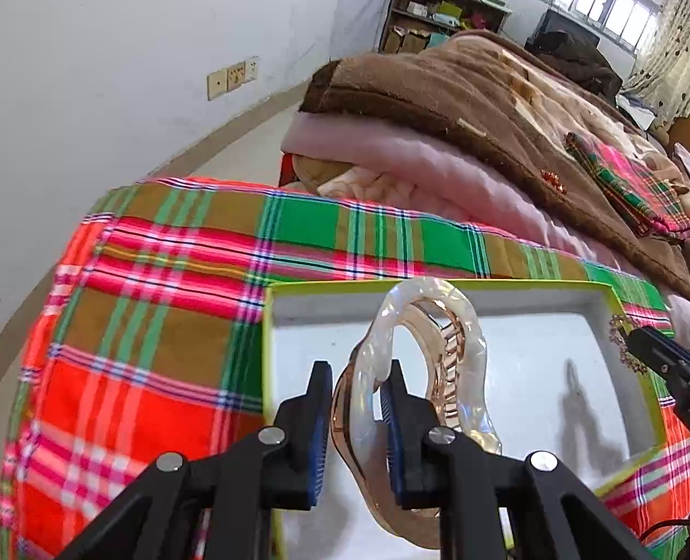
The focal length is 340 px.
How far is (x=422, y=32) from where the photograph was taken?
5.435 ft

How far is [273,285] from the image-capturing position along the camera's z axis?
17.6 cm

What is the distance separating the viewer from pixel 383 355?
108 mm

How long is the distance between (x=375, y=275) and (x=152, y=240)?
0.16 metres

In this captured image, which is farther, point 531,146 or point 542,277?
point 531,146

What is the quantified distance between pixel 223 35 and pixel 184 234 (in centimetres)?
94.5

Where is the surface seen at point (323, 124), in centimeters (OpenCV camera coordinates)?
(-2.8, -20.0, 40.2)

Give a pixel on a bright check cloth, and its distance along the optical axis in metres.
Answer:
[151,302], 0.187 metres

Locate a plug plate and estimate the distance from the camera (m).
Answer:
(232, 75), 0.930 m

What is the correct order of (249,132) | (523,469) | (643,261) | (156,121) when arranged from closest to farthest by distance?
1. (523,469)
2. (643,261)
3. (156,121)
4. (249,132)

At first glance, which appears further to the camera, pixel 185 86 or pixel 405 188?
pixel 185 86

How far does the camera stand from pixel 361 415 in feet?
0.32

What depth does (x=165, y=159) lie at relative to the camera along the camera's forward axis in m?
0.87

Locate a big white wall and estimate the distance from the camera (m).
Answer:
(112, 44), 0.483 m

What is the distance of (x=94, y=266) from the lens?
191 mm

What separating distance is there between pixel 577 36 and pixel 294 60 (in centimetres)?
179.4

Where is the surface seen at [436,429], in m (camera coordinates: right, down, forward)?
(0.024, 0.040, 0.082)

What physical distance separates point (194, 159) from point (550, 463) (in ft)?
3.77

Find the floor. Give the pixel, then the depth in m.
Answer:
(244, 148), 1.116 m

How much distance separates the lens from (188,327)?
183mm

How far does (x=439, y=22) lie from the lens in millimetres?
1569
